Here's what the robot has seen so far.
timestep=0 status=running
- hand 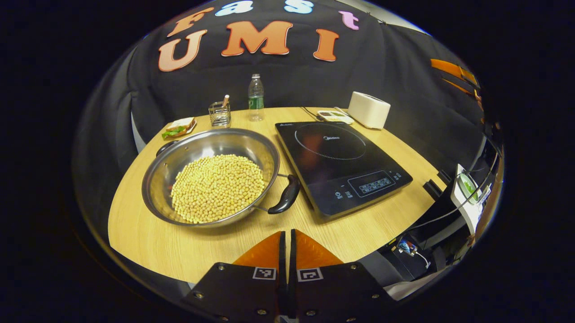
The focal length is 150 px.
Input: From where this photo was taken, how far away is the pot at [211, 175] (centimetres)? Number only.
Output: 28.2
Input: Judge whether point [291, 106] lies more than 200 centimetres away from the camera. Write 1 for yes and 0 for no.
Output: 0
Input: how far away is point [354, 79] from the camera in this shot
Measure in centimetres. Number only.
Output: 68.1
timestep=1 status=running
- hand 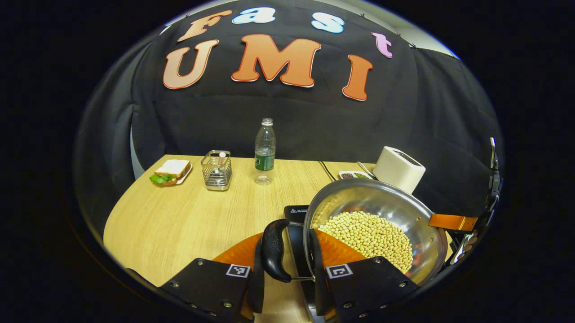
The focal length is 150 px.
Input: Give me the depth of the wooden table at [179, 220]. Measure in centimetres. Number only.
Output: 25.0
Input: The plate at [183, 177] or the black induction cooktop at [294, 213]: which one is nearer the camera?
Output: black induction cooktop
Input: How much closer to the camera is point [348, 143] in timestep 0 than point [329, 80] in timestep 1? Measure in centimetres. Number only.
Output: 18.7
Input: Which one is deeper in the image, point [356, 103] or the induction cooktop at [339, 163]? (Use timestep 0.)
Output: point [356, 103]
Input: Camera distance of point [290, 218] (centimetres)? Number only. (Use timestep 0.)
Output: 22.8
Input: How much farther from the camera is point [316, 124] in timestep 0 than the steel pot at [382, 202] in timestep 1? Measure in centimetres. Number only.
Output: 20.2
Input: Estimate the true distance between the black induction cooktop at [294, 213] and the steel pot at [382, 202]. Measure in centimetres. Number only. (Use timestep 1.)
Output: 18.1
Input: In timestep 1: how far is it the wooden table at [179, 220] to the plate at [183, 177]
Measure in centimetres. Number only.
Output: 18.8
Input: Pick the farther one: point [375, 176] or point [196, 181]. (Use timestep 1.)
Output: point [375, 176]
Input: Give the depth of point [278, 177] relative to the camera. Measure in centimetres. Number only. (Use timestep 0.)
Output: 30.4
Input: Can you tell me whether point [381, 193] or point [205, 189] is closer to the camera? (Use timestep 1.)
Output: point [381, 193]
